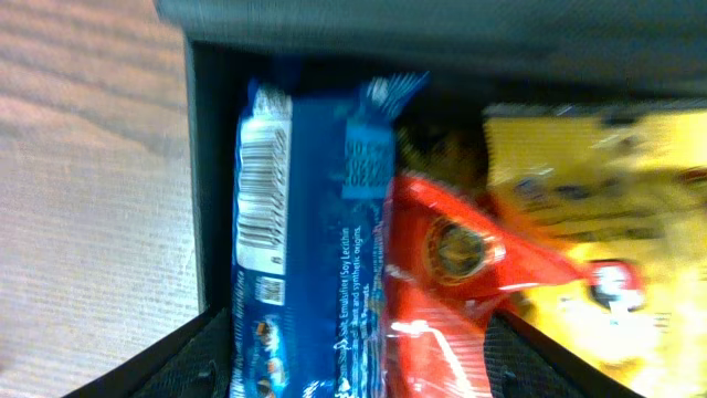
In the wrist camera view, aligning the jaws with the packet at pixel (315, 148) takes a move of 10 millimetres left and 42 millimetres up.
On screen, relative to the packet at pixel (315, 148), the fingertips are lower.
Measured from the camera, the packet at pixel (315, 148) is 97 millimetres away.
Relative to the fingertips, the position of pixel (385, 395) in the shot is lower.
